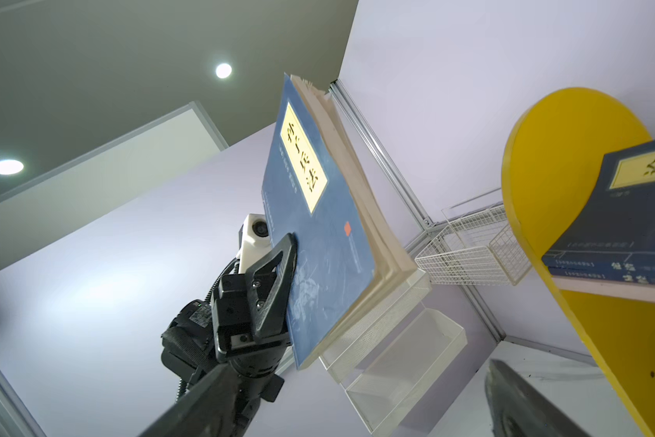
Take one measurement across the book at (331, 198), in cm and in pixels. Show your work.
Physical size ≈ 17.6 cm
Edges: (309, 83), (356, 321)
Size in pixels = sqrt((356 - 309)^2 + (321 - 83)^2) = 243 px
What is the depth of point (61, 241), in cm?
60.9
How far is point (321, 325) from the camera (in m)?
0.162
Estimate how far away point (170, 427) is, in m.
0.066
